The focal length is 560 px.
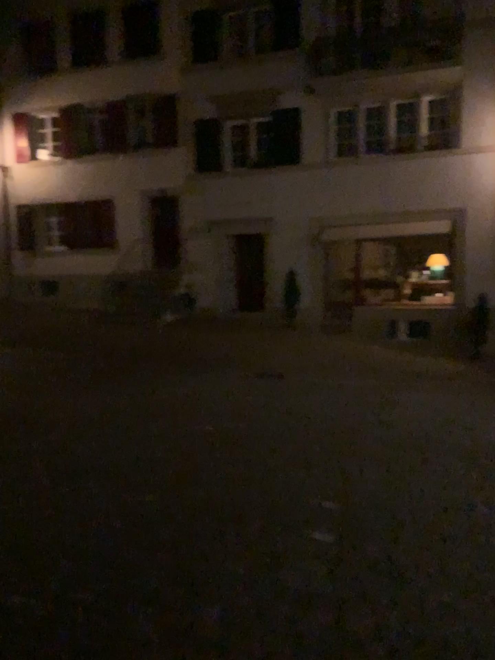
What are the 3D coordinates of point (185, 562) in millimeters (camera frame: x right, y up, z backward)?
(-323, -1272, -2959)

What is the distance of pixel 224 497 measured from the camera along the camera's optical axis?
3830 mm

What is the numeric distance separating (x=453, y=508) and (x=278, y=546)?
4.69ft

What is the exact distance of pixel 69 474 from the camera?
4035mm

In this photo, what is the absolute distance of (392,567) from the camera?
303cm

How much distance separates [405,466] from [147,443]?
219cm

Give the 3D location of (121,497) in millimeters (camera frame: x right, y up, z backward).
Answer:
(-837, -1168, -3717)

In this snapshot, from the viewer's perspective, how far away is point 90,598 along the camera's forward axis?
8.55 feet

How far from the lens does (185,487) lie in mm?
3971

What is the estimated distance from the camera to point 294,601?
8.74 feet

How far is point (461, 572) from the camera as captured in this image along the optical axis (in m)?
3.02

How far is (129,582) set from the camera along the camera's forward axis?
274 cm

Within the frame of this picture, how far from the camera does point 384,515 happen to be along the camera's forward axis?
3672mm

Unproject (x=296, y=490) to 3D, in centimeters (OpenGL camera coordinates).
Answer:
(36, -121, -403)
